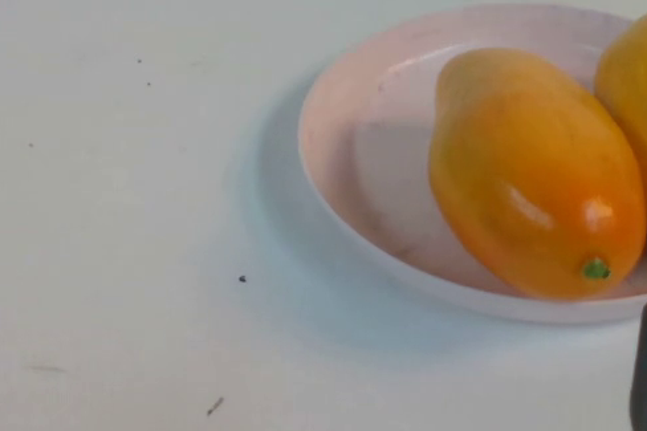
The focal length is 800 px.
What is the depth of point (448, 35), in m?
0.38
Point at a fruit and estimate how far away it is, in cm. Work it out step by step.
Location: (536, 177)
Endpoints: (430, 173), (638, 173)
Apparent size = 638 − 430 = 208 px
Real size ≈ 6.4 cm
Depth = focal length × real size ÷ apparent size = 800 × 6.4 ÷ 208 = 24.6 cm
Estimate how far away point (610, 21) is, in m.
0.37
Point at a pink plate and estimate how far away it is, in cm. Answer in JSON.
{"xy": [367, 113], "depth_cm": 34.5}
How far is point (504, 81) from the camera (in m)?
0.26
